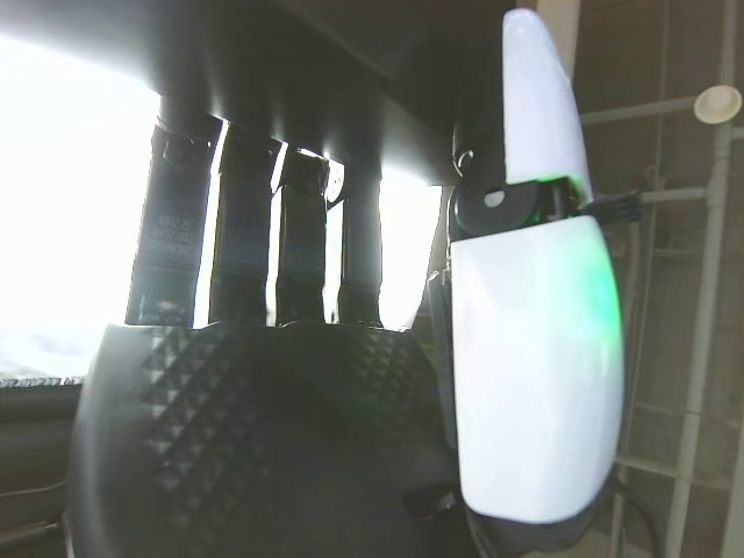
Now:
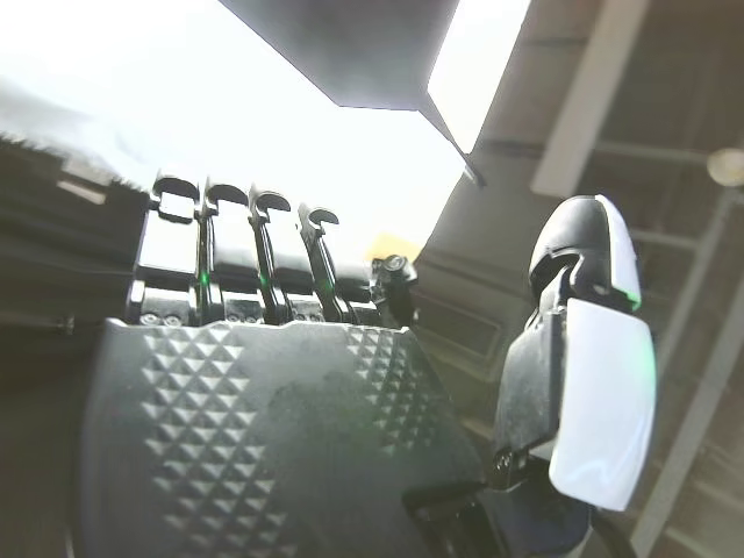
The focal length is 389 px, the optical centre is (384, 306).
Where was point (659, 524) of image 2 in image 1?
out of view
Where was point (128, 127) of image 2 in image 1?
[45, 329]
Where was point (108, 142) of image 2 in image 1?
[27, 354]
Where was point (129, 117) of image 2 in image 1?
[43, 319]
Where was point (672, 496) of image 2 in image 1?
out of view
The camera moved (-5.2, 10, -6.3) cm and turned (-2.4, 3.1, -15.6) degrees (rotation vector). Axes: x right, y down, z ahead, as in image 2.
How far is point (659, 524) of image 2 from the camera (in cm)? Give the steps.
Match in image 1: out of view, so can't triangulate
Depth ≈ 187.8 cm
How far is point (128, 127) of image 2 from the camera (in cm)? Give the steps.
Match in image 1: (45, 329)
Lens distortion: too large to triangulate
Depth ≈ 37.2 cm
